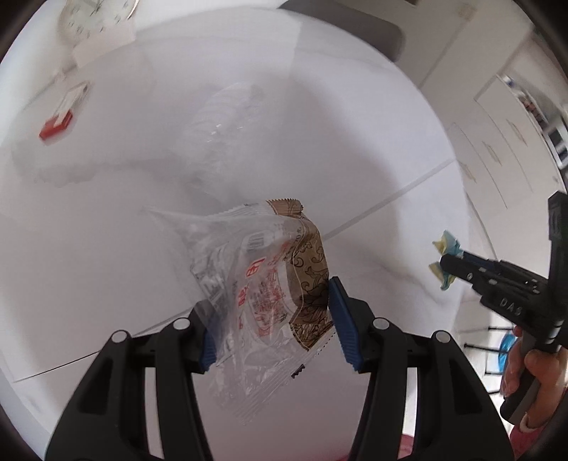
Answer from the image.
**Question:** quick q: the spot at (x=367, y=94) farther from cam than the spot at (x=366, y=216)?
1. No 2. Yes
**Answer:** 2

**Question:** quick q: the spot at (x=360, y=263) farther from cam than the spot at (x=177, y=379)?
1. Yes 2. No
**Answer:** 1

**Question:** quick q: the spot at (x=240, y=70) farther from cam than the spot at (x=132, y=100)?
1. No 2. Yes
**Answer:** 2

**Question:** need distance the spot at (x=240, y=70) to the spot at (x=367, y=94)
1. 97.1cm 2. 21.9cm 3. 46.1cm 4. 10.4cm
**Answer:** 2

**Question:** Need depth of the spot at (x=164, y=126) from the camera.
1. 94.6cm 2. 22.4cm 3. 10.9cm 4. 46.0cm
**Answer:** 2

